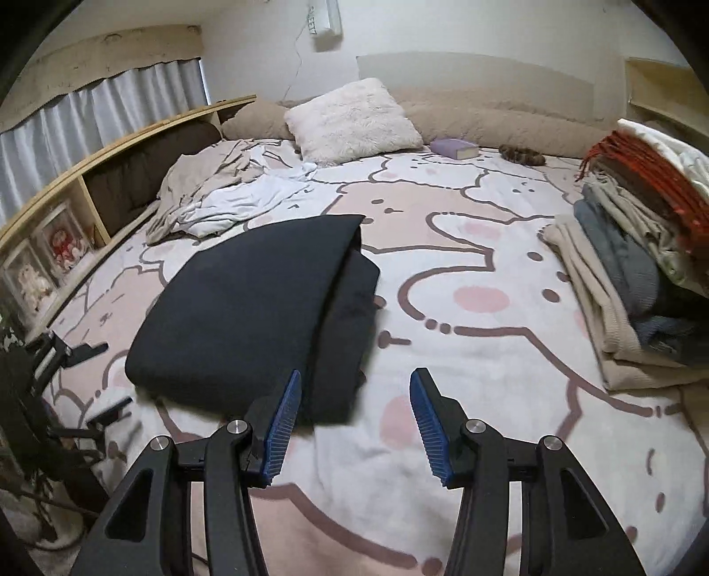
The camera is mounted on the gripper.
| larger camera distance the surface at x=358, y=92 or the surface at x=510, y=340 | surface at x=358, y=92 |
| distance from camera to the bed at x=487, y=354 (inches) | 8.8 |
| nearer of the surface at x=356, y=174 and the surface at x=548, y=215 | surface at x=548, y=215 |
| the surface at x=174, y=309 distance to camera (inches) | 9.9 |
